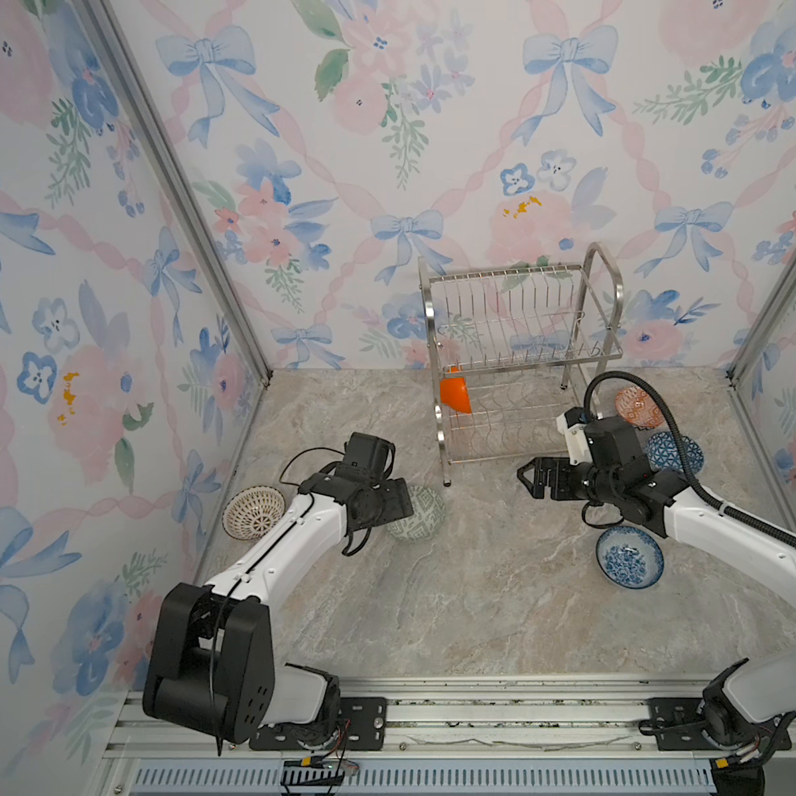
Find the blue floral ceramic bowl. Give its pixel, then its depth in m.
(628, 556), 0.915 m
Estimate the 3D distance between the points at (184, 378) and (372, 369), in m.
0.417
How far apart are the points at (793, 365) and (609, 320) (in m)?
0.502
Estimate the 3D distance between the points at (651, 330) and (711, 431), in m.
0.271
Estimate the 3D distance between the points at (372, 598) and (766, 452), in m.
0.924
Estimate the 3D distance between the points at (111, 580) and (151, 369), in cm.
34.0
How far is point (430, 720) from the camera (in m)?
0.774
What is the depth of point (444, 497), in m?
1.012
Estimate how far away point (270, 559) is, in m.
0.498
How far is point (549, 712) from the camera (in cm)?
77.4
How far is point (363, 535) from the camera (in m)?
0.958
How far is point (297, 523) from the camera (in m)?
0.549
